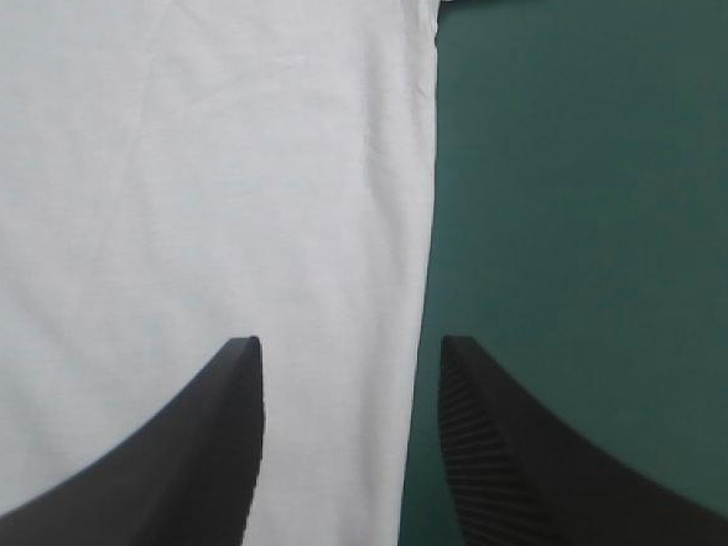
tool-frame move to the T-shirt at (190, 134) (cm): left: 7.8, then up: 0.4, then forward: 20.4
